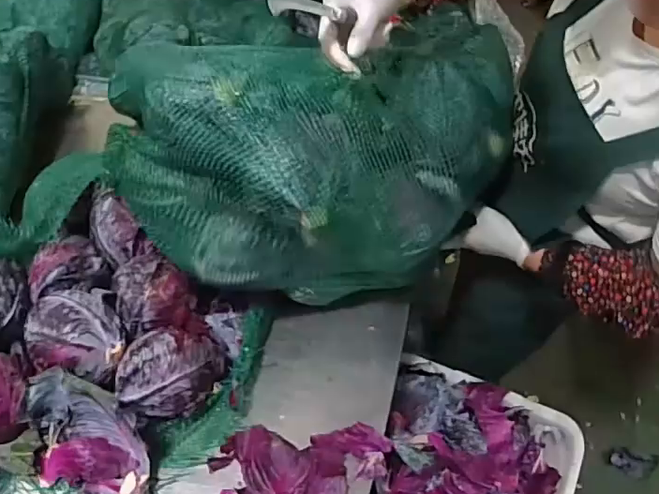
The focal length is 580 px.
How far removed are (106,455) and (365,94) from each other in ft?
1.647

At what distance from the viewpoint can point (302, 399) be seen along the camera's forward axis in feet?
2.320

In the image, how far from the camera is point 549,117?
71.3cm

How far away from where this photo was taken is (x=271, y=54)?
0.632m

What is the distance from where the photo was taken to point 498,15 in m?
1.586

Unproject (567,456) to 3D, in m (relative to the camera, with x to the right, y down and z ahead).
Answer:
(0.438, 0.350, 0.906)

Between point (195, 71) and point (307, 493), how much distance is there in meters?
0.492

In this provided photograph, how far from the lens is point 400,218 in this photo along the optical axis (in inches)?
25.83

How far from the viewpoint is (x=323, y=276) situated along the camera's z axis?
706 millimetres

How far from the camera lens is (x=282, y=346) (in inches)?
30.01

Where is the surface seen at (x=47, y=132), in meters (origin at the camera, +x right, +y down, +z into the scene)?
(-0.530, -0.225, 0.992)

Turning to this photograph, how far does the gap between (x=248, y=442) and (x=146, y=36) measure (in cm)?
83.1

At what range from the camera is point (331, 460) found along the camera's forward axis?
0.640 metres

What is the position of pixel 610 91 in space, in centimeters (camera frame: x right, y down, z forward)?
(34.8, -17.9, 61.6)

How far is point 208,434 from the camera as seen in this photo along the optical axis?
0.652 m
